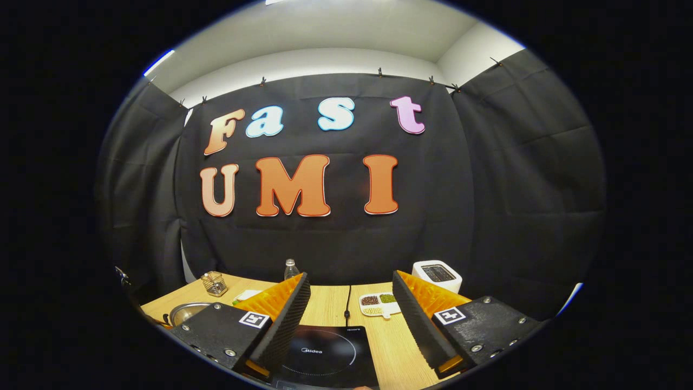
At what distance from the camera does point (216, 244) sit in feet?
2.436

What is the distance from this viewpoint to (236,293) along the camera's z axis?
53.4 cm

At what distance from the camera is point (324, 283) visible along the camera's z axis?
0.775 metres

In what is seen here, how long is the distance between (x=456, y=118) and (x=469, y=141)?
0.186m

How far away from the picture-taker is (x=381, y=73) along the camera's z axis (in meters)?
0.851

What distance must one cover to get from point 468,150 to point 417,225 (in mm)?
596

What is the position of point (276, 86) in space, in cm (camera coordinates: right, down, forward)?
(-45.0, -80.4, 80.0)

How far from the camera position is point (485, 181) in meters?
0.701

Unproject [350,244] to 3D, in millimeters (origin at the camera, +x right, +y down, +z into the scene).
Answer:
(13, 237, 779)

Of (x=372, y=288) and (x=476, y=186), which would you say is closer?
(x=372, y=288)

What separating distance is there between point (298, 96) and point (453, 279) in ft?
3.871

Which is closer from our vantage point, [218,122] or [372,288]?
[372,288]

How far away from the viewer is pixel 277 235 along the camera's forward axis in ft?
2.519

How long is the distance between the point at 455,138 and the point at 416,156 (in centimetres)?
31.8

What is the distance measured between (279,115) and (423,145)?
0.789 metres

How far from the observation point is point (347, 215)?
0.782m

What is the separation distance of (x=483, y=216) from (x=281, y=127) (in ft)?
3.883

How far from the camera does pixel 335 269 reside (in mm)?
776

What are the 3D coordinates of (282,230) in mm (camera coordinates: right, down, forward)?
(-310, 167, 769)

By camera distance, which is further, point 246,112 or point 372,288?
point 246,112

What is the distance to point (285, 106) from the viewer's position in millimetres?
790
